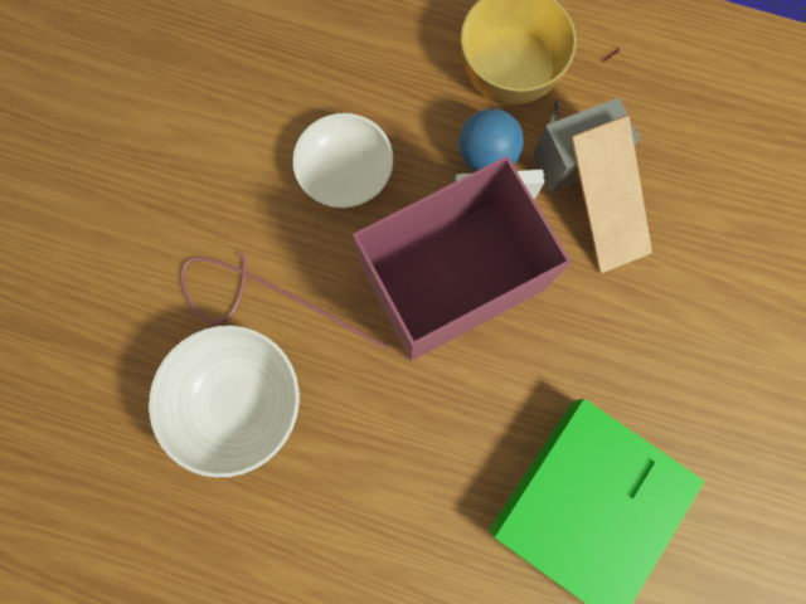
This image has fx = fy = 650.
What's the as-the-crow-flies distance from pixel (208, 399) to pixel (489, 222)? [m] 0.344 m
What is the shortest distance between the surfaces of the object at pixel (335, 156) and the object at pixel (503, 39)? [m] 0.111 m
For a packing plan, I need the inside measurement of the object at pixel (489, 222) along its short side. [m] 0.106 m
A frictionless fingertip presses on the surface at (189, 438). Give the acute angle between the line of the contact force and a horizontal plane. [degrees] 38 deg
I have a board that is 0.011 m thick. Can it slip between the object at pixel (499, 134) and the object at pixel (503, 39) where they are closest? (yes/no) yes
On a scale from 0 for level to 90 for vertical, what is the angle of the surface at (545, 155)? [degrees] 90 deg
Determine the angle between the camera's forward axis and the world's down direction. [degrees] 11 deg
